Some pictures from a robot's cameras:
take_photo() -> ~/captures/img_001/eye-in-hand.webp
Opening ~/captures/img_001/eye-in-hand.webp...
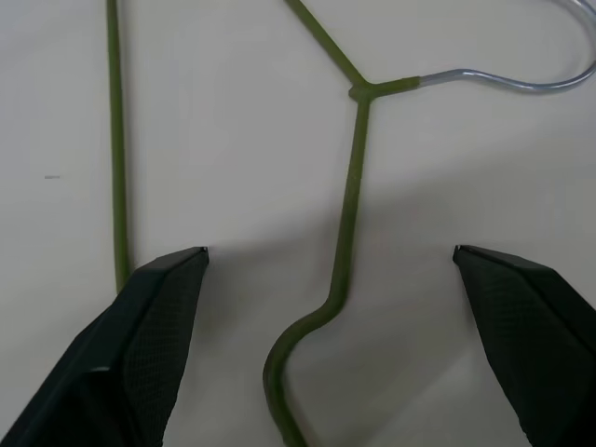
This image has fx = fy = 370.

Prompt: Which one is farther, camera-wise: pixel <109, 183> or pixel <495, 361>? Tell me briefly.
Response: Pixel <109, 183> is the more distant one.

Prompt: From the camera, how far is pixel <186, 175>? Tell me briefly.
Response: About 112 mm from the camera.

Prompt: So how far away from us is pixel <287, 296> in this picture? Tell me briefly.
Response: 101 mm, roughly.

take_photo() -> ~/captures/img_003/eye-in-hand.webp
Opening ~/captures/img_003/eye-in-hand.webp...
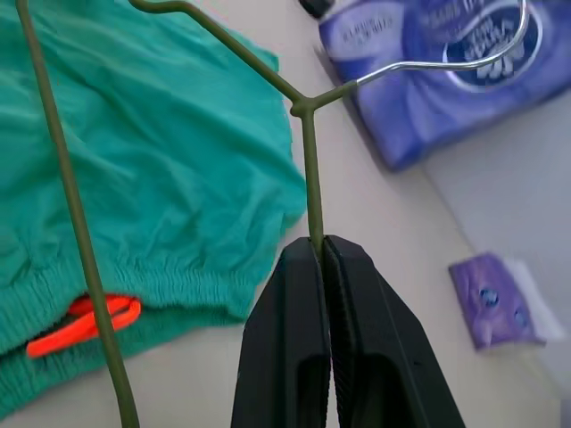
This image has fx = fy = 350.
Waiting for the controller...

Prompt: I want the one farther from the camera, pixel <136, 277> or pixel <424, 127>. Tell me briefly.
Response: Pixel <424, 127> is further.

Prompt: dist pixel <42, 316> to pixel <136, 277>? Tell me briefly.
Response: Close to 43 mm.

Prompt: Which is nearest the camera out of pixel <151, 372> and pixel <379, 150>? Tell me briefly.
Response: Pixel <151, 372> is closer.

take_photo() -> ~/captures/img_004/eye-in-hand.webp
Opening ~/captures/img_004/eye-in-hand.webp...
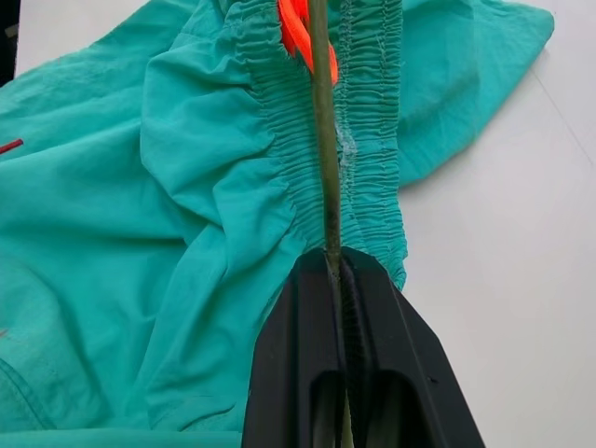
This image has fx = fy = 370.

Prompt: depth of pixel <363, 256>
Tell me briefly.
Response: Its depth is about 84 mm.

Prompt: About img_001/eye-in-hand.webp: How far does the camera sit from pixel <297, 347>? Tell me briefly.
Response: About 96 mm from the camera.

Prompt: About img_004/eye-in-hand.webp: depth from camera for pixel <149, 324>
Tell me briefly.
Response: Its depth is about 139 mm.

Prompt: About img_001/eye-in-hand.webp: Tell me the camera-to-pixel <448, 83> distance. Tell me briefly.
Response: Maybe 125 mm.

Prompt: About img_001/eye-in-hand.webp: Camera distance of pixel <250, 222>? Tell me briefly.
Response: 108 mm or so.

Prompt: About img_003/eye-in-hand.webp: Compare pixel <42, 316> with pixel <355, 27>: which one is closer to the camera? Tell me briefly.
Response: Closer: pixel <42, 316>

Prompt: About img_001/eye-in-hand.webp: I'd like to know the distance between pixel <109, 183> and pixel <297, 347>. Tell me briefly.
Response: Close to 76 mm.

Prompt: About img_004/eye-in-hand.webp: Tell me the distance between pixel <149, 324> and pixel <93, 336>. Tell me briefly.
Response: 23 mm or so.

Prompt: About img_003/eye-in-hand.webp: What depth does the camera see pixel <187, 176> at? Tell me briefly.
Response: Roughly 235 mm from the viewpoint.

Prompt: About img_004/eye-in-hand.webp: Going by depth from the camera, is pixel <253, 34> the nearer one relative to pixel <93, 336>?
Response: Yes

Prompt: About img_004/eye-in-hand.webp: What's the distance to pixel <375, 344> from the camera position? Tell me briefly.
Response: Estimated at 62 mm.

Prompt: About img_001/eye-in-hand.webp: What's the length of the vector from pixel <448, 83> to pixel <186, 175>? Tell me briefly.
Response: Roughly 93 mm in a straight line.

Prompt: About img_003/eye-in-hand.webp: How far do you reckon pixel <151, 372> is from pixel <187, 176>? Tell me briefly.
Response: 121 mm or so.

